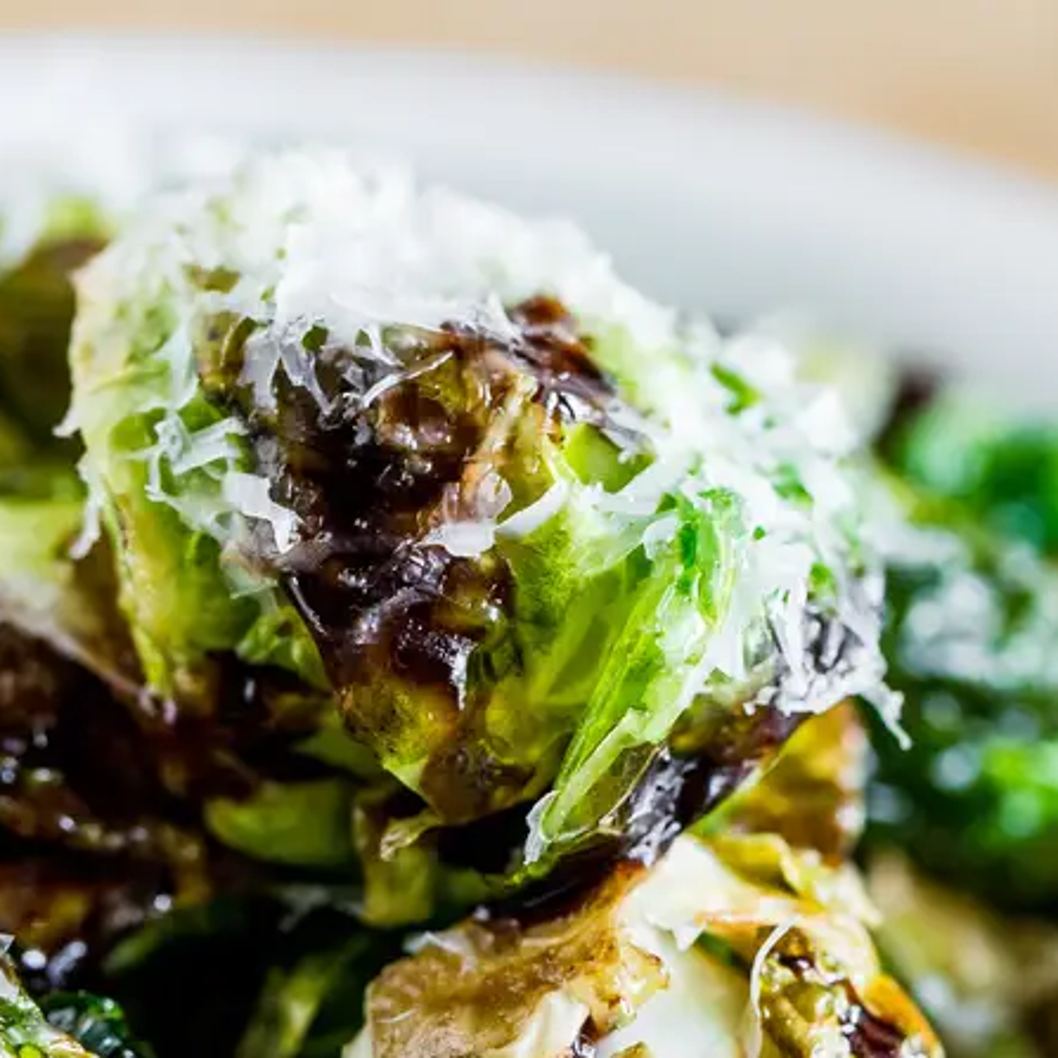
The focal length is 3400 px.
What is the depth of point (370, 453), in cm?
14.6
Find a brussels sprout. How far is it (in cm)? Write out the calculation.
Pixel: (462, 517)
Opposite edges: (86, 297), (824, 708)
Size in pixels = √((824 − 86)² + (708 − 297)²) = 845 px
Real size ≈ 3.7 cm
Depth = focal length × real size ÷ size in pixels = 3400 × 3.7 ÷ 845 = 14.9 cm
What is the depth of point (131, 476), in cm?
15.2
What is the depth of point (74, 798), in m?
0.16
